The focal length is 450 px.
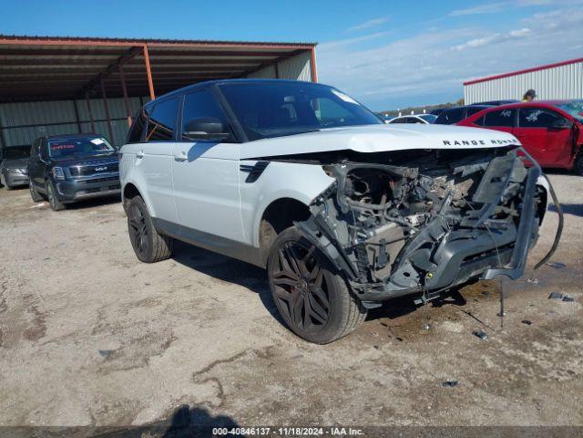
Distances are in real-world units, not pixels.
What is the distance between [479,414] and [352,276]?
3.25ft

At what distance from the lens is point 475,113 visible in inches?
446

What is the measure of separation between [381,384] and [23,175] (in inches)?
632

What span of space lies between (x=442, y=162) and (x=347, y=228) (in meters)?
1.00

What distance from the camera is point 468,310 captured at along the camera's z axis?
361cm

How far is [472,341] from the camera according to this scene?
312 centimetres

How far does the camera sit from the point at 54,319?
4.12 metres

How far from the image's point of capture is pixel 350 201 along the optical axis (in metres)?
2.79

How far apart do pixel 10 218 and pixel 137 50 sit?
7.73m

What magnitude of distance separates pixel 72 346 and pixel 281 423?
79.5 inches

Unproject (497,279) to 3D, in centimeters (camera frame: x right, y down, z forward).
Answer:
(192, 56, 420)

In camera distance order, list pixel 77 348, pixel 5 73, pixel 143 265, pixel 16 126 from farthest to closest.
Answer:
pixel 16 126, pixel 5 73, pixel 143 265, pixel 77 348

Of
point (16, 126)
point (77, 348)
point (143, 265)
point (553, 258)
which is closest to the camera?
point (77, 348)

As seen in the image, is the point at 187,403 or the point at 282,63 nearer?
the point at 187,403

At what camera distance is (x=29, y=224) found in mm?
9180

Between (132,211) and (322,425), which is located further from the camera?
(132,211)

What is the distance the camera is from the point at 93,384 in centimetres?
298

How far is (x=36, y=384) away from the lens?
120 inches

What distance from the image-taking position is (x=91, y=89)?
76.5 feet

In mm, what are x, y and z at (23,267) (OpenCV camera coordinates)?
(-3543, 644, 5941)

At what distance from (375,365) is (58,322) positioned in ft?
9.42

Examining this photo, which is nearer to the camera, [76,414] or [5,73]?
[76,414]

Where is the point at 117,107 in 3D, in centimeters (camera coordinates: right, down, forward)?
(-1115, -717, 2891)
